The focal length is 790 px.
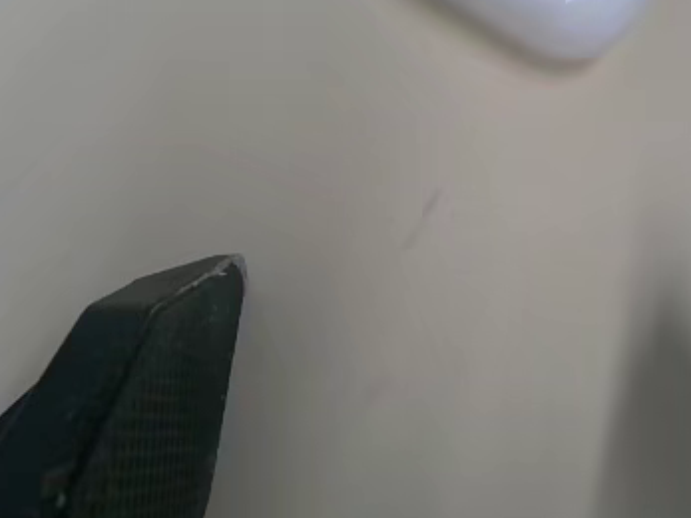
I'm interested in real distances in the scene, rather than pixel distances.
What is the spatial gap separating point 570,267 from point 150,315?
6.5cm

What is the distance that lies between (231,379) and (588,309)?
0.051 metres

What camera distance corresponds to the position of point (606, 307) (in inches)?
4.44

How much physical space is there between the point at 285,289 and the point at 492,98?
48mm

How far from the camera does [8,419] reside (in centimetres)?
7.1

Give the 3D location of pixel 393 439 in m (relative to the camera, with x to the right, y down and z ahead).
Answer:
(0.006, 0.023, 0.101)

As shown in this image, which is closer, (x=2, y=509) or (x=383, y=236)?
(x=2, y=509)

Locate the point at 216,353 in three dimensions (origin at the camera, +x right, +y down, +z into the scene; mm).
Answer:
(-14, 10, 89)

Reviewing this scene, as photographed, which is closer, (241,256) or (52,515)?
(52,515)

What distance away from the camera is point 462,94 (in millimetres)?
126

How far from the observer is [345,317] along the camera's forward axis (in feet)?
0.355

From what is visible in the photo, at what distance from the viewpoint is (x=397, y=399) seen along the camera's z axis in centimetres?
10.4

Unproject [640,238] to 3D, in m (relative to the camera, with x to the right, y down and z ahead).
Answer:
(0.045, -0.003, 0.116)

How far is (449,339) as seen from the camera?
10.9cm

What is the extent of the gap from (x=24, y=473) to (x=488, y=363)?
6.2 cm

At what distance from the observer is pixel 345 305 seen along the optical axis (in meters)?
0.109

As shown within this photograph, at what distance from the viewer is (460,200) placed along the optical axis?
0.119m

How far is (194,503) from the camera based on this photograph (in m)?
0.083

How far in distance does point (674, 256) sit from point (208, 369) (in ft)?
0.234
